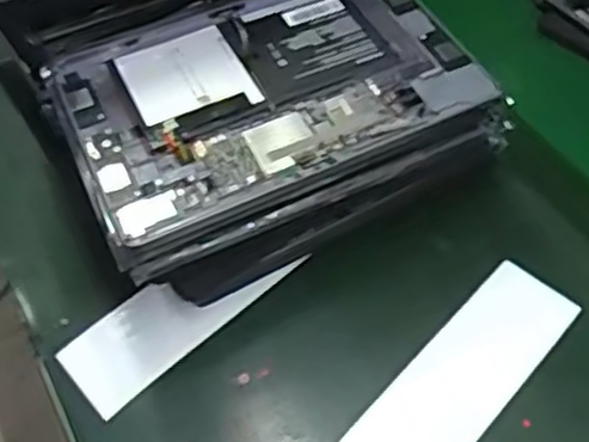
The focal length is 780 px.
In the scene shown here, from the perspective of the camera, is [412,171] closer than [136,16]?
Yes

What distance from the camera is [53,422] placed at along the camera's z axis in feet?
4.016

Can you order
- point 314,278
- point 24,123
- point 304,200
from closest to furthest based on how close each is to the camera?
point 304,200 < point 314,278 < point 24,123

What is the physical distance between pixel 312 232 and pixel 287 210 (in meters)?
0.047

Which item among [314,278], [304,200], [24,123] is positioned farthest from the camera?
[24,123]

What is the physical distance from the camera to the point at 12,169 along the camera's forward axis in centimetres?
60.7

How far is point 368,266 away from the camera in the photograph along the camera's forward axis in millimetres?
537

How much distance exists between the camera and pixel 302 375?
499 millimetres

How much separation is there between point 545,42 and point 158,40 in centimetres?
33.8

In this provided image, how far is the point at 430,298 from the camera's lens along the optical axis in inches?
20.40

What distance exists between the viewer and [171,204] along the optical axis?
45.0cm

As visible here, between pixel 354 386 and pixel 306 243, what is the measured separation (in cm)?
9.7

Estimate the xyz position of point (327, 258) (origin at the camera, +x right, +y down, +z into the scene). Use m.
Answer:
(0.024, 0.025, 0.544)

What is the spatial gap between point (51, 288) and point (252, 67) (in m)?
0.198

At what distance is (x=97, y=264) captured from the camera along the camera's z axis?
53.9 centimetres

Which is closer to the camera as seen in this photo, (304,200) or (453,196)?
(304,200)

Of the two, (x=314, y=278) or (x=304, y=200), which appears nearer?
(x=304, y=200)

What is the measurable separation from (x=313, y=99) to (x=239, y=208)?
3.65 inches

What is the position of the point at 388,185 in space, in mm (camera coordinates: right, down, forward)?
(63, -24, 515)

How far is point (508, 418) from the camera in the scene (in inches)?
18.50

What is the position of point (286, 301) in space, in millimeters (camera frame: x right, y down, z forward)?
(-5, 52, 530)

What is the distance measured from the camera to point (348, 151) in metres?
0.469

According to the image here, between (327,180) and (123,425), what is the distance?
0.617 feet
